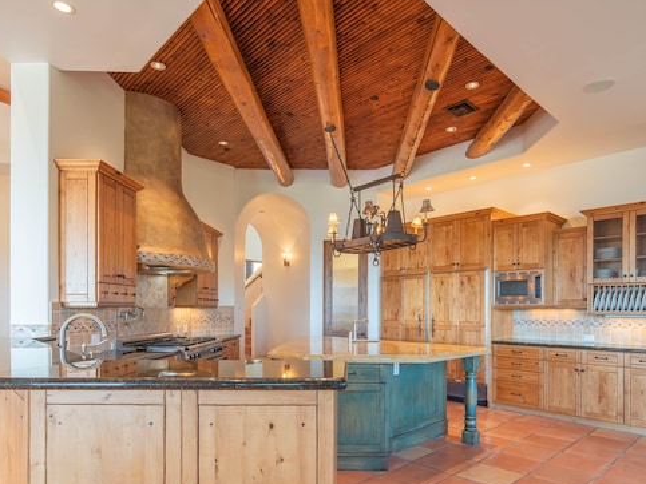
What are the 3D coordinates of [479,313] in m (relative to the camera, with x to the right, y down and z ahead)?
(2.11, 0.96, 5.86)

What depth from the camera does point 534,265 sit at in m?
5.47

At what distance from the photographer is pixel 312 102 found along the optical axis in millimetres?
5052

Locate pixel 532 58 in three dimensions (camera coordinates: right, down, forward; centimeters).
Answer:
(159, -139, 333)

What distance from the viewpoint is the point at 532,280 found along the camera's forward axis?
5.50 metres

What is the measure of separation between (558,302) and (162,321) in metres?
4.98

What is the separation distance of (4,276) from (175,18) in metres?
6.93

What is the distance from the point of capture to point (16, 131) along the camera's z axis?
3.70m

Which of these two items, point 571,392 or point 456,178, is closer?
point 571,392

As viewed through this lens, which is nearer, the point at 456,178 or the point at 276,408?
the point at 276,408

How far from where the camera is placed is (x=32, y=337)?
3.54m

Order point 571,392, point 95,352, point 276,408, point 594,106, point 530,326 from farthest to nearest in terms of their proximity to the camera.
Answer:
point 530,326 > point 571,392 > point 594,106 > point 95,352 > point 276,408

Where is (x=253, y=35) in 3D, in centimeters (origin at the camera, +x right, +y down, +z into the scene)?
(-56, -168, 372)

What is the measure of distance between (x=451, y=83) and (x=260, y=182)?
4110mm

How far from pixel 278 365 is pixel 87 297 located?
234 centimetres

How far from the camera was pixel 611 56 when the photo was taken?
324cm

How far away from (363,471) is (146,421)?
7.62 ft

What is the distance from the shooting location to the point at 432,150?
6.70m

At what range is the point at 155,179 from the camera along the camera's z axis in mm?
5028

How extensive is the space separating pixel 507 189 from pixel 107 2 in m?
5.51

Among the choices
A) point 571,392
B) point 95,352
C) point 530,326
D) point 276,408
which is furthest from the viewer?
point 530,326

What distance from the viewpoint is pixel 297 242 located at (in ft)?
28.2

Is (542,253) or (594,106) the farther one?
(542,253)
